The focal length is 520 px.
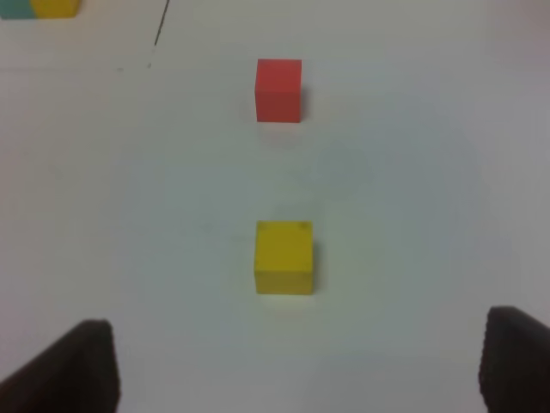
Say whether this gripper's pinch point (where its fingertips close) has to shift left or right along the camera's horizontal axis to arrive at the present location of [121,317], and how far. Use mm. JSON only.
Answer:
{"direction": "left", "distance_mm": 112}

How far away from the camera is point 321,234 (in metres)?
0.409

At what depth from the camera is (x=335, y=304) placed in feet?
1.227

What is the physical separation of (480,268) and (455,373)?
85 millimetres

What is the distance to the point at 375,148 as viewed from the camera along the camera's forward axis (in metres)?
0.462

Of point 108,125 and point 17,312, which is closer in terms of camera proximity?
point 17,312

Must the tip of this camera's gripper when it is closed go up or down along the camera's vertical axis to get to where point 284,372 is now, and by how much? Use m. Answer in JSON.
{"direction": "down", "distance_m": 0.079}

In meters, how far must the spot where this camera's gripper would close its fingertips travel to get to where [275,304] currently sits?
0.258

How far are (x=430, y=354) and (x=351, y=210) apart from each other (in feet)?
0.414

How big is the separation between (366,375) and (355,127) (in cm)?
22.6

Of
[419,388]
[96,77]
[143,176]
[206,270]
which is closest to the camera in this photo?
[419,388]

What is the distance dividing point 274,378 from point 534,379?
0.865 ft

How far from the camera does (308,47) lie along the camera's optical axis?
54.5 centimetres

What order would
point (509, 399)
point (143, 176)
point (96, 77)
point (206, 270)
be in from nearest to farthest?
point (509, 399) → point (206, 270) → point (143, 176) → point (96, 77)

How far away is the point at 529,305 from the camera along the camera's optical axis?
371mm

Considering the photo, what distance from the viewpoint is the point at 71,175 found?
17.57 inches

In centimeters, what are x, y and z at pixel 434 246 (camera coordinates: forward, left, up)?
(40.2, -12.0, -3.0)

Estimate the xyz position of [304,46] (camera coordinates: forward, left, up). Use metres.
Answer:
(0.547, -0.029, 0.168)

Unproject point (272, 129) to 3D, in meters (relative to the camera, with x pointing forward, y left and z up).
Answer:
(0.477, 0.004, 0.071)

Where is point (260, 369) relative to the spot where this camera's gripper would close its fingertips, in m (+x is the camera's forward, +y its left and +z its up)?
(0.227, 0.013, -0.077)

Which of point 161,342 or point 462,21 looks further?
point 462,21

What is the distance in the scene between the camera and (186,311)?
373 millimetres

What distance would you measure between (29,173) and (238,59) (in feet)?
0.743

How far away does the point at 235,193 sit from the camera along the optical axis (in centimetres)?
43.4

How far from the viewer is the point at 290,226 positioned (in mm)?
366

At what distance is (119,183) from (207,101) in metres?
0.120

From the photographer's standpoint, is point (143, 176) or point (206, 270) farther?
point (143, 176)
